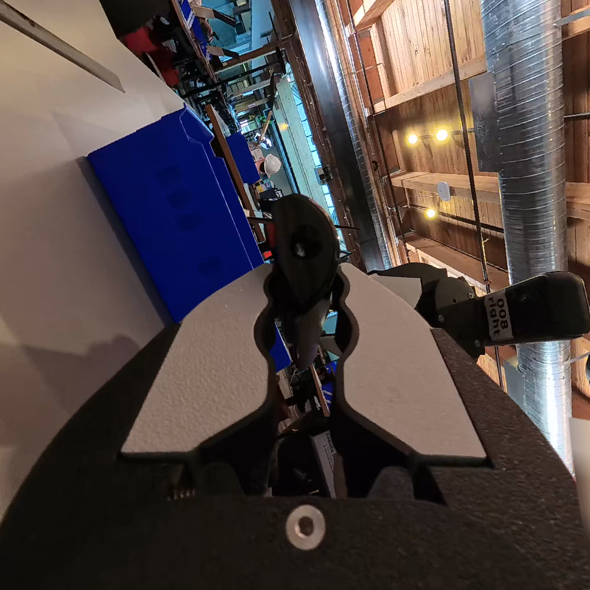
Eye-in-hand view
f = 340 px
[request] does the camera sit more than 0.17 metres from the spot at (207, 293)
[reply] yes
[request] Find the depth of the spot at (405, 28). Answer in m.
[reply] 4.52
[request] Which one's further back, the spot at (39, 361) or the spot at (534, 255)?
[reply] spot at (534, 255)
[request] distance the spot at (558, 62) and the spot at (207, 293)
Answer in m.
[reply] 2.75
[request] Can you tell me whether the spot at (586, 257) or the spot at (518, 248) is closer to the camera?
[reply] spot at (518, 248)
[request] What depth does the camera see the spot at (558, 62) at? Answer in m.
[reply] 1.98
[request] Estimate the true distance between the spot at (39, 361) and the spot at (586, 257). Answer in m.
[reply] 4.10
